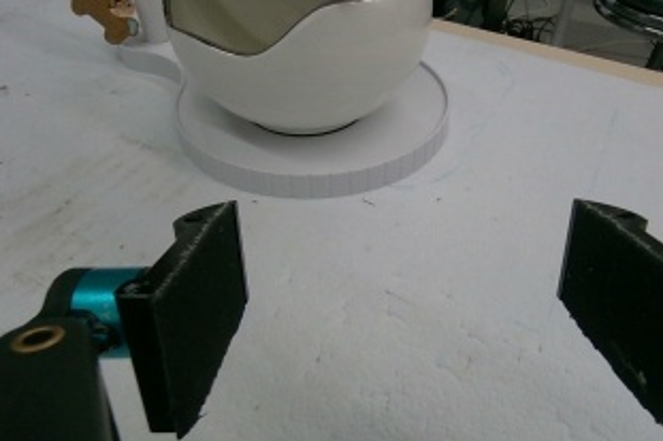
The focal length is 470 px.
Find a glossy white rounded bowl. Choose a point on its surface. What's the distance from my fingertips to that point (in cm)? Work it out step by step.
Where the fingertips would meet: at (402, 282), depth ≈ 11.2 cm
Glossy white rounded bowl: at (301, 88), depth ≈ 20.8 cm
Forward = object depth - fingertip depth = 20.8 - 11.2 = 9.6 cm
Right of the fingertips ≈ -3.8 cm
Down from the fingertips ≈ -8.2 cm
Distance = sqrt(forward^2 + right^2 + down^2) = sqrt(9.6^2 + (-3.8)^2 + (-8.2)^2) = 13.2 cm
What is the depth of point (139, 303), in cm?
7.5
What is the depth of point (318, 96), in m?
0.214
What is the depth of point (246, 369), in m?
0.174
